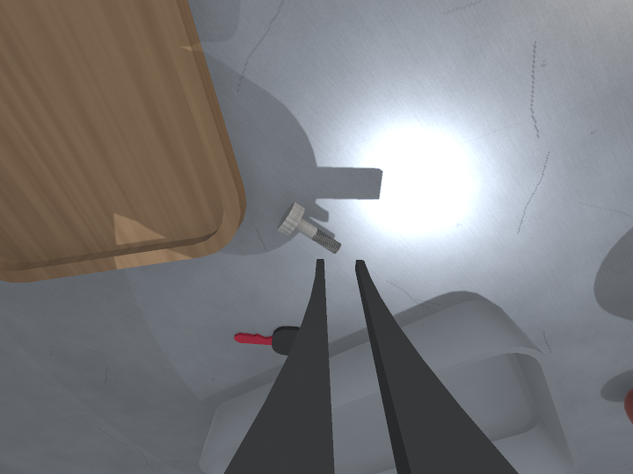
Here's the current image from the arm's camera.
Input: depth of the tray near (474,387)
I need it in millimeters. Number only.
Output: 172
Input: Under 80mm from the camera, the key near (276,340)?
Output: nope
Input: Tell me the distance from the viewpoint to the bolt near (305,228). I need it in millimeters. Number only.
Output: 108
